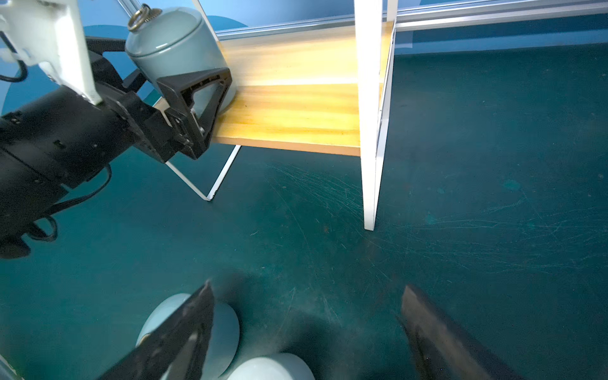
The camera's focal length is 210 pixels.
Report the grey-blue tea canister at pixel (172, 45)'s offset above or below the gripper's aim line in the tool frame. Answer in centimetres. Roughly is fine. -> up 10 cm
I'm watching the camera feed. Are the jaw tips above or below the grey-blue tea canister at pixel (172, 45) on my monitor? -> below
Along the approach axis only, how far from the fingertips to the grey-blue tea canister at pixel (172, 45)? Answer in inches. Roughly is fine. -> 6 in
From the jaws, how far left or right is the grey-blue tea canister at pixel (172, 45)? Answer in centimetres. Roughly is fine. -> left 12 cm
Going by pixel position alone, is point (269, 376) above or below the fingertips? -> below
